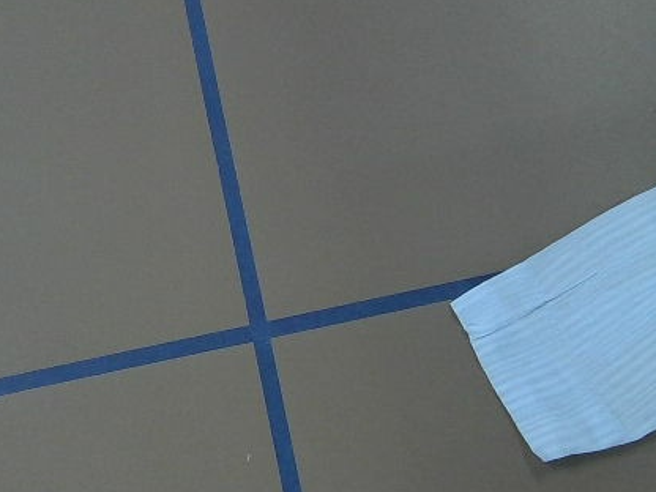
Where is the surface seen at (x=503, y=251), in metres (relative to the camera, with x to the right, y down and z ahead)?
(0.101, 0.004, 0.429)

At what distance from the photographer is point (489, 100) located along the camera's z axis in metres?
0.454

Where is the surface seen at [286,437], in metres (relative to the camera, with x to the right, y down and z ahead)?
(-0.023, 0.106, 0.400)

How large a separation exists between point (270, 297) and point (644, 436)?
21.9cm

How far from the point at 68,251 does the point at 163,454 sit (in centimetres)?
13.2

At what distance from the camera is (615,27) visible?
1.534 ft

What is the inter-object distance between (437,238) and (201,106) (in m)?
0.164

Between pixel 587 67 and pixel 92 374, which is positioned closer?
pixel 92 374

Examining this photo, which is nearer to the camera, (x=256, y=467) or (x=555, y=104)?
(x=256, y=467)

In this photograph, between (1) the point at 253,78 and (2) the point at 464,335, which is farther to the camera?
(1) the point at 253,78

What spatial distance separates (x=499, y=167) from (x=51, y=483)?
0.313 metres

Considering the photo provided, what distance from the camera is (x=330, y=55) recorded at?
0.461m

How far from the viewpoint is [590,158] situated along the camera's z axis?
445 mm

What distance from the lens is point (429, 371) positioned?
1.346 feet

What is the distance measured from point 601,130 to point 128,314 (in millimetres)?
299

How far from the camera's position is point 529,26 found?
46.8 centimetres

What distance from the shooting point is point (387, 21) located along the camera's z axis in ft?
1.535

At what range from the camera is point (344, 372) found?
1.344ft

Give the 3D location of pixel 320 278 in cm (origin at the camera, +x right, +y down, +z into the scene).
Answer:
(-0.4, 1.9, 42.4)

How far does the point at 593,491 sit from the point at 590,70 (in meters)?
0.247

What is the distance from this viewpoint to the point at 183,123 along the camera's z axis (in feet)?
1.473
